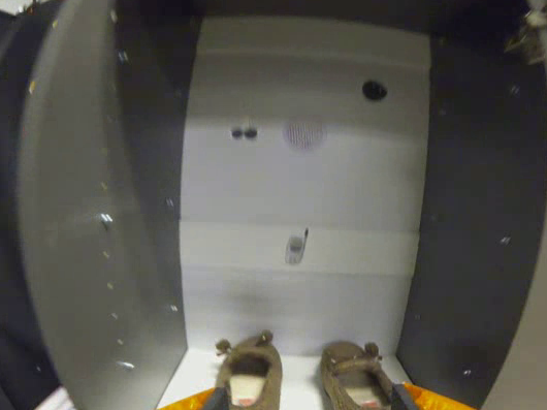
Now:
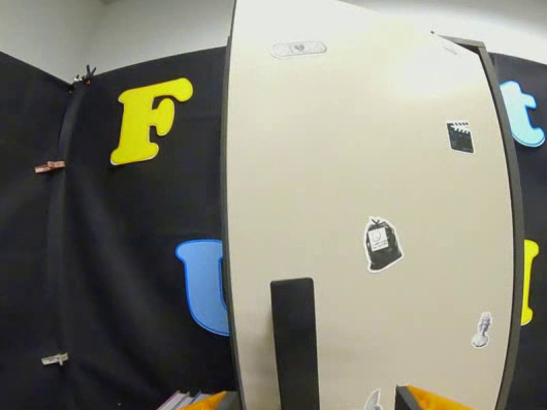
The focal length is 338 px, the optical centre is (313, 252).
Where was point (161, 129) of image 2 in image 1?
hidden
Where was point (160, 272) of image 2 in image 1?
hidden
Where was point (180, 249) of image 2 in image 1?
hidden
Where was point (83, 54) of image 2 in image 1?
out of view
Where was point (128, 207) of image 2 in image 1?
hidden
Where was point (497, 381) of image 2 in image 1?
out of view
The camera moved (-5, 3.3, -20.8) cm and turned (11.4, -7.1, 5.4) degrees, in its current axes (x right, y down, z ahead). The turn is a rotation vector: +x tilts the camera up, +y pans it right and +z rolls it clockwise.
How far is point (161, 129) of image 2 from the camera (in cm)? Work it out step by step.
Same point in image 1: hidden, so can't triangulate
Depth by eye ≈ 91.7 cm
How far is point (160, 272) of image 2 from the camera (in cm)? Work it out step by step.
Same point in image 1: hidden, so can't triangulate
Depth by eye ≈ 92.3 cm
